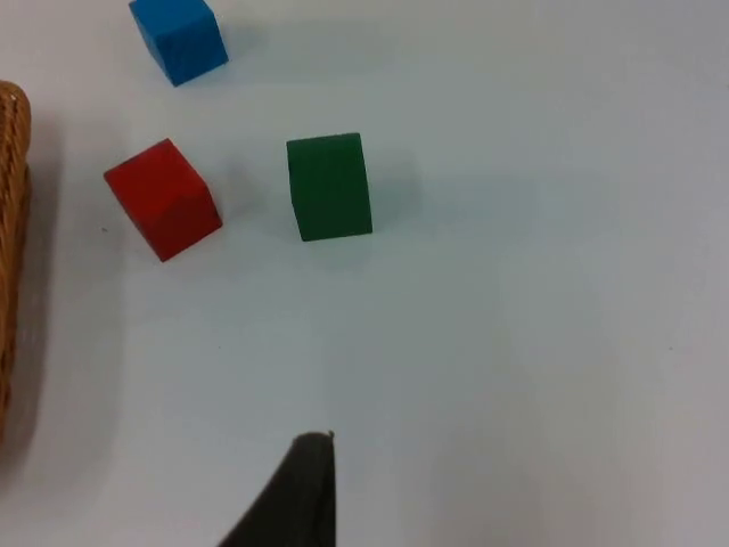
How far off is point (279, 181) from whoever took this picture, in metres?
Depth: 0.503m.

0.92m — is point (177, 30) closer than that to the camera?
Yes

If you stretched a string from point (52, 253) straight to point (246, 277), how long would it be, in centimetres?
Somewhere around 13.8cm.

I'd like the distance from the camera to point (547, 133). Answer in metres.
0.511m.

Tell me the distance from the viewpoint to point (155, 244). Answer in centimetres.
Its depth is about 45.5cm.

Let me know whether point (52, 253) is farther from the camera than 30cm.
Yes

